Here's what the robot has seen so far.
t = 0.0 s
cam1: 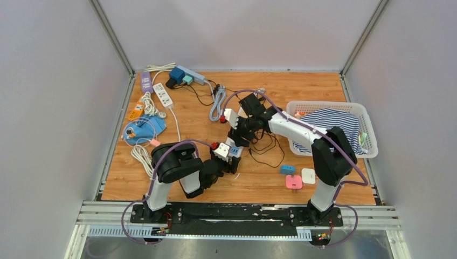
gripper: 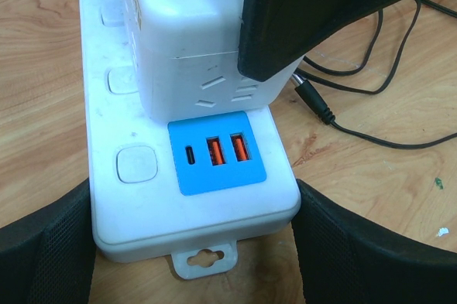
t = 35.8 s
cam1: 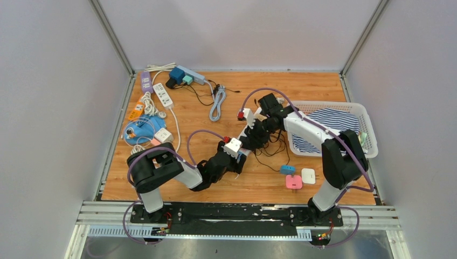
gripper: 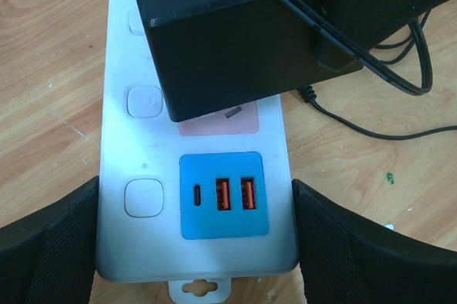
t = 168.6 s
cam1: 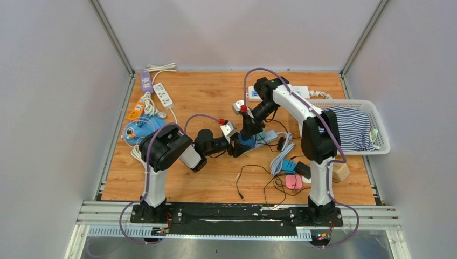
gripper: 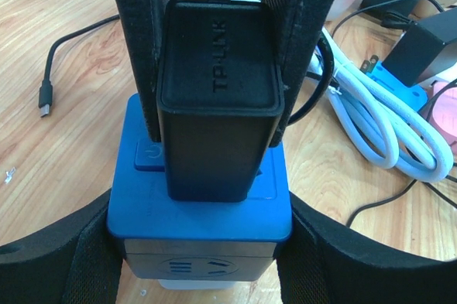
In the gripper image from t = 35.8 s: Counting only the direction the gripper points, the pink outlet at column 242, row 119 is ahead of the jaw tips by 2 centimeters.
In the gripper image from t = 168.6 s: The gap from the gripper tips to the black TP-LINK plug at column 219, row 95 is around 9 centimeters.
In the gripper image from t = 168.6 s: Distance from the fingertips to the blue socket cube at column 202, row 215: 5 centimeters.
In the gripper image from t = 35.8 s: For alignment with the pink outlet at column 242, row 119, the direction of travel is right.
